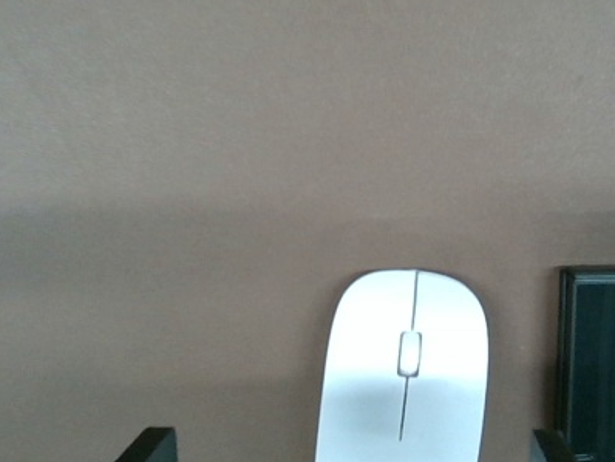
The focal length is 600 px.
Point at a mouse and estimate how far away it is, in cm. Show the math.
Position in the image: (408, 340)
Opposite edges: (320, 404), (483, 422)
Span in the image = sqrt((483 - 320)**2 + (422 - 404)**2) = 164 px
Actual span ~ 5.6 cm
Distance = focal length * actual span / span in the image = 600 * 5.6 / 164 = 20.5 cm
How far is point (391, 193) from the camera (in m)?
0.217
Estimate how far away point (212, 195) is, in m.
0.216
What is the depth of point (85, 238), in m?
0.218
